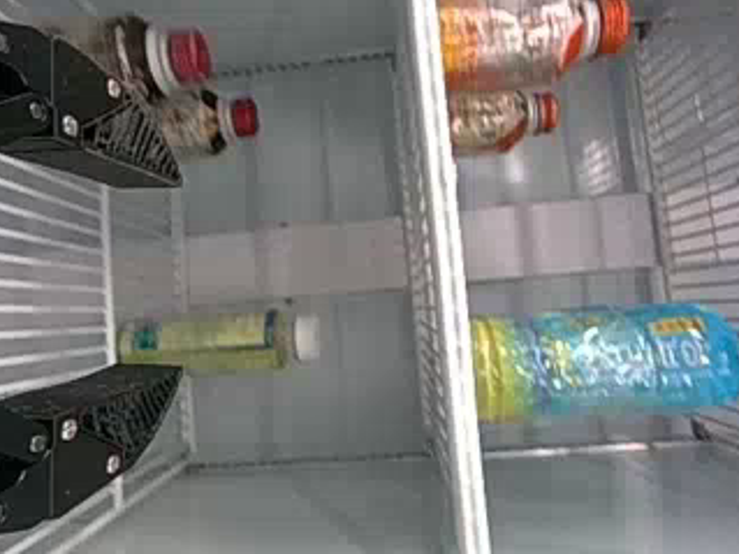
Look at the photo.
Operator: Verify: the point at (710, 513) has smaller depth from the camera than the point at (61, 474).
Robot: No.
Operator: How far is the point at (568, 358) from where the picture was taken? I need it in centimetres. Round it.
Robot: 30
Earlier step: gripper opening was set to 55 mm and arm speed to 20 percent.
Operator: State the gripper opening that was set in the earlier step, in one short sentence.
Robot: The gripper opening was set to 55 mm.
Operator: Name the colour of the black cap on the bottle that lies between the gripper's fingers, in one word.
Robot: White
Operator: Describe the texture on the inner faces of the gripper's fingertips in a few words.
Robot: Black with ridged, slatted lines
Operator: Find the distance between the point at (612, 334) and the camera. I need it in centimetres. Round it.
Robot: 30
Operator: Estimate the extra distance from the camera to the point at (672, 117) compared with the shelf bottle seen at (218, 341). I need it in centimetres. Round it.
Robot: 12
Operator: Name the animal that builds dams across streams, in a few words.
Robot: The beaver
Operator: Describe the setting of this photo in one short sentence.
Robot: Bottles are lying in a light grey compartment split by a white wire divider.
